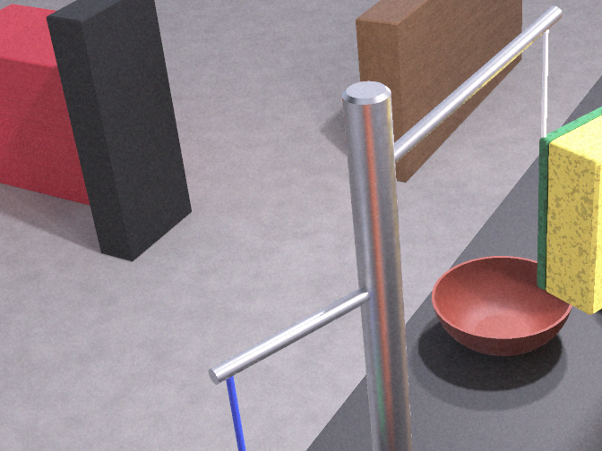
Give me the range from the camera to the bowl at [498, 306]. (Unit: meters) -> 1.14 meters or so.
Let me know the depth of pixel [144, 409]. (Unit: meters) -> The camera is 2.29 meters from pixel [144, 409].
I need to know if pixel [143, 175] is closer than 1 meter to the camera. -> nope
Compare the depth of pixel [568, 267] and pixel [353, 276]; which is closer to the camera? -> It's pixel [568, 267].
Tell me if pixel [175, 312] is nearer to the camera than 5.9 meters. -> yep
From this vantage point, how far off is pixel [231, 331] in meters? -> Around 2.48 meters.
